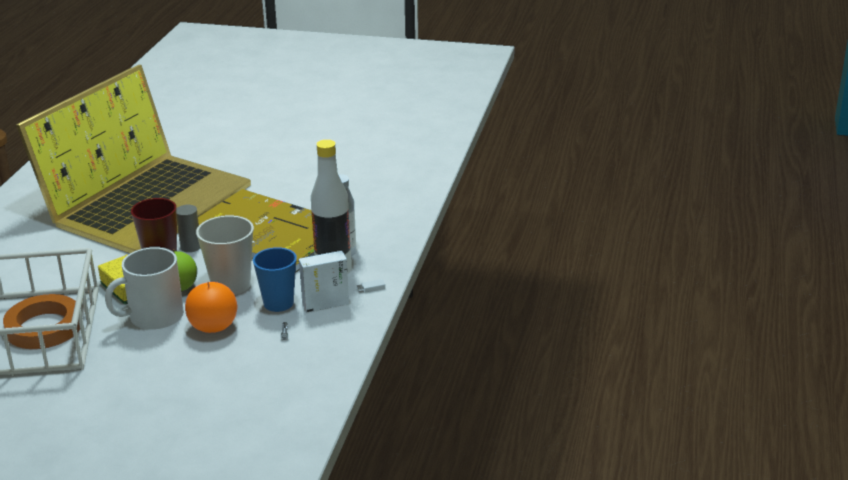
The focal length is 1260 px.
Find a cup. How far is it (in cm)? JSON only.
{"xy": [156, 223], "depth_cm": 202.5}
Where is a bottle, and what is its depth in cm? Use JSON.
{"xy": [330, 206], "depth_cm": 199.3}
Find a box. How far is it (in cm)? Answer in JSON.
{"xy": [324, 281], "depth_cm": 195.8}
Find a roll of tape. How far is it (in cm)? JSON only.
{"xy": [37, 309], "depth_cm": 197.5}
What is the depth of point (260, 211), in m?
2.23
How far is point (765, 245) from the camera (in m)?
3.63
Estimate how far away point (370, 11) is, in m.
3.42
